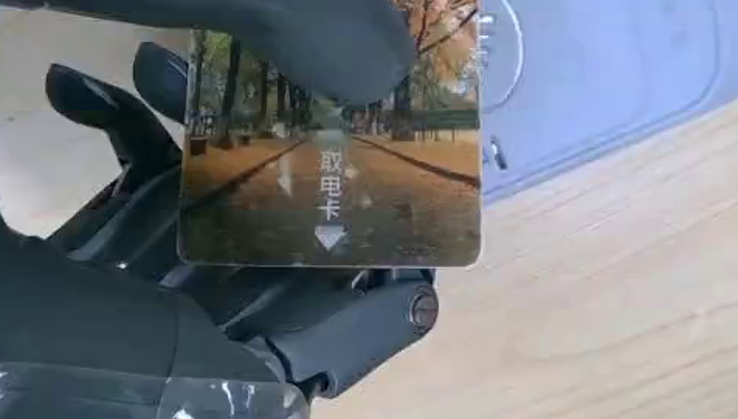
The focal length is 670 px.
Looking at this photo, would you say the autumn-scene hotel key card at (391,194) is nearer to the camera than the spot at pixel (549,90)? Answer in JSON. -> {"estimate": true}
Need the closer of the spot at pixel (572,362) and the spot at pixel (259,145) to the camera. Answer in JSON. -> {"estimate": "spot at pixel (259,145)"}
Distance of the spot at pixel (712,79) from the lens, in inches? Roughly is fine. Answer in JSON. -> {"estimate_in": 5}
